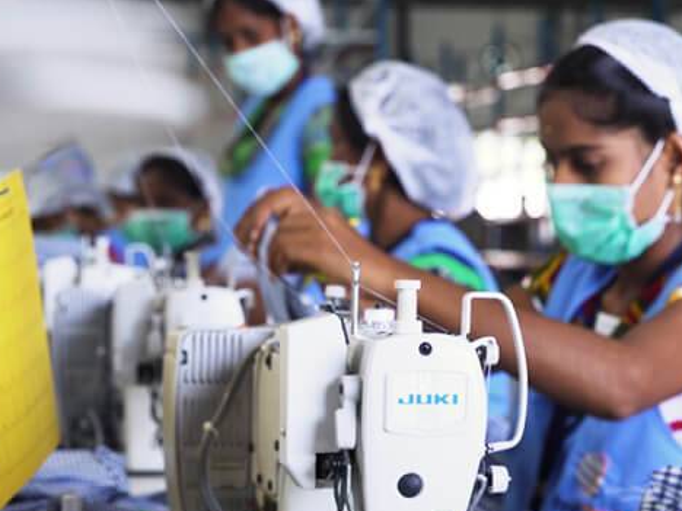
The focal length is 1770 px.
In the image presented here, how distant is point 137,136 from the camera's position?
1.93 ft

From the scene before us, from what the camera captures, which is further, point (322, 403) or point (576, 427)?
point (576, 427)

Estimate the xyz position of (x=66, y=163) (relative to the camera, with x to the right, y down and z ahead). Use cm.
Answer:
(-85, -29, 564)

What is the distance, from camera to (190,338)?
2.40 metres

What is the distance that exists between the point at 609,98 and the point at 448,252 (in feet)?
2.93

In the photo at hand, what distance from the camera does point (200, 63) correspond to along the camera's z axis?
0.81 metres

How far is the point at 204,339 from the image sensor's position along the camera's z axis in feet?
7.82

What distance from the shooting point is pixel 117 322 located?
3.14 meters

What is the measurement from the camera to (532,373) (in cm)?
235

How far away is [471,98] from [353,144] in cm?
719

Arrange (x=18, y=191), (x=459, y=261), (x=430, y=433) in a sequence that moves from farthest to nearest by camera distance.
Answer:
(x=459, y=261) → (x=18, y=191) → (x=430, y=433)

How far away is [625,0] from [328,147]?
29.0 ft

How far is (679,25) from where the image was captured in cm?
1418

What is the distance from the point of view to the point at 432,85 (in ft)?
13.9

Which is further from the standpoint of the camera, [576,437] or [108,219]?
[108,219]

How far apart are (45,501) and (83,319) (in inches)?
34.4

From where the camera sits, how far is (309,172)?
184 inches

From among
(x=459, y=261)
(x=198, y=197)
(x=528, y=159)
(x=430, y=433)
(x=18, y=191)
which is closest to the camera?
(x=430, y=433)

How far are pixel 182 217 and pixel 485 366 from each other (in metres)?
4.35

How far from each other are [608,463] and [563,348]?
0.32 m

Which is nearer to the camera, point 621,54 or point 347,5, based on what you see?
point 621,54

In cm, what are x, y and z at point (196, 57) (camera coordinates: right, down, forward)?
(-7, -9, 82)

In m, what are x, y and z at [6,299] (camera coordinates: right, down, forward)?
(-0.44, 0.06, 2.38)
